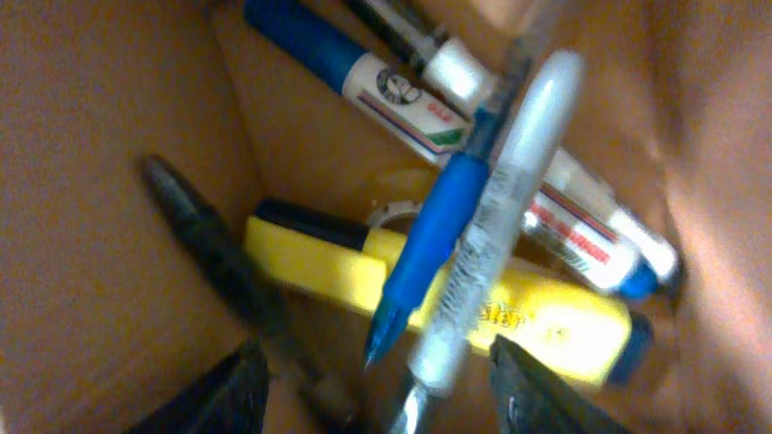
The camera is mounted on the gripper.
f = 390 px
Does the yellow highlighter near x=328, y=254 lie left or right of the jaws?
Left
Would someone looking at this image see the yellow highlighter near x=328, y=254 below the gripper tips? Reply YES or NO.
NO
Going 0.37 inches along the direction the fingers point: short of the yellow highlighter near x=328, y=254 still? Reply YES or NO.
YES
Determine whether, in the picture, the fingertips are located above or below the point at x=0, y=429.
Above
